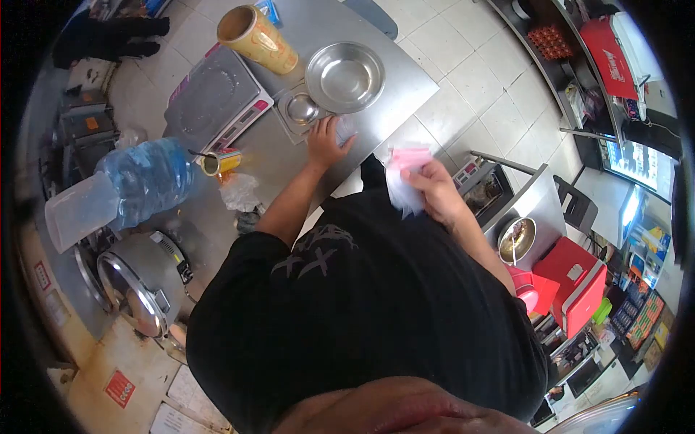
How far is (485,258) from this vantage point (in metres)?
0.359

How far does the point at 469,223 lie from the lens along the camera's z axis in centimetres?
36.3

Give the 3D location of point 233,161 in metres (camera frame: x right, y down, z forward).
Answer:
(-0.363, -0.165, 0.613)

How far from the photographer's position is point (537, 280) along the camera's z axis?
0.729 metres

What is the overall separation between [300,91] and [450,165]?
119.1 centimetres

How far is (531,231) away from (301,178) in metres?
0.983

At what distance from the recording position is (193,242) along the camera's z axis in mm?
829

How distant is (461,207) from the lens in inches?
13.85

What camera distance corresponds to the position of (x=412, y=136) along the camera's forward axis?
4.550 ft

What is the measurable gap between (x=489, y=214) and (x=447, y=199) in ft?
3.968

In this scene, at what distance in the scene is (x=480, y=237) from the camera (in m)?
0.364

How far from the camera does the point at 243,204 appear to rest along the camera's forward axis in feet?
2.288

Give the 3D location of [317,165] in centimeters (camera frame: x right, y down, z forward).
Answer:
(-8.7, -13.0, 58.6)

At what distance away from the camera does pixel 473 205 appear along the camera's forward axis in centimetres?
121.9

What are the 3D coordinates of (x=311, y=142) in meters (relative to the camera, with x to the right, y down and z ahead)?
(-0.107, -0.194, 0.578)
